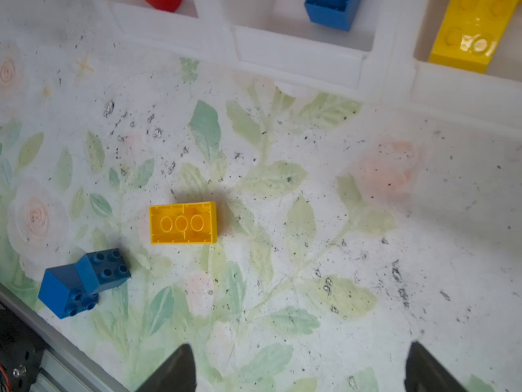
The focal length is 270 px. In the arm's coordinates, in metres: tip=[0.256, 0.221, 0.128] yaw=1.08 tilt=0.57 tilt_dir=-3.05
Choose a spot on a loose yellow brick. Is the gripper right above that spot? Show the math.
Loose yellow brick: at (184, 223)
Where the gripper would land: (349, 274)
Gap right in the picture ~ -0.136 m
Gap up in the picture ~ 0.035 m
Picture right, in the arm's axes = (cos(yaw), sin(yaw)) = (cos(1.08), sin(1.08)) = (0.471, 0.882)
Picture up, in the arm's axes = (-sin(yaw), cos(yaw)) = (-0.882, 0.471)
Move = gap right * picture right + gap up * picture up = -0.136 * (0.471, 0.882) + 0.035 * (-0.882, 0.471) = (-0.095, -0.103) m
Target = tip + move = (0.256, 0.221) + (-0.095, -0.103) = (0.161, 0.118) m
Length of the move = sqrt((-0.095)**2 + (-0.103)**2) = 0.140 m
Lined up (within 0.02 m)? 0.140 >= 0.02, so no
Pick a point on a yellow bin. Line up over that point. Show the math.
Yellow bin: at (506, 92)
Where the gripper would land: (349, 274)
Gap right in the picture ~ 0.086 m
Gap up in the picture ~ 0.102 m
Picture right, in the arm's axes = (cos(yaw), sin(yaw)) = (cos(1.08), sin(1.08)) = (0.471, 0.882)
Picture up, in the arm's axes = (-sin(yaw), cos(yaw)) = (-0.882, 0.471)
Move = gap right * picture right + gap up * picture up = 0.086 * (0.471, 0.882) + 0.102 * (-0.882, 0.471) = (-0.049, 0.124) m
Target = tip + move = (0.256, 0.221) + (-0.049, 0.124) = (0.207, 0.345) m
Length of the move = sqrt((-0.049)**2 + 0.124**2) = 0.133 m
Lined up already (within 0.02 m)? 0.133 >= 0.02, so no
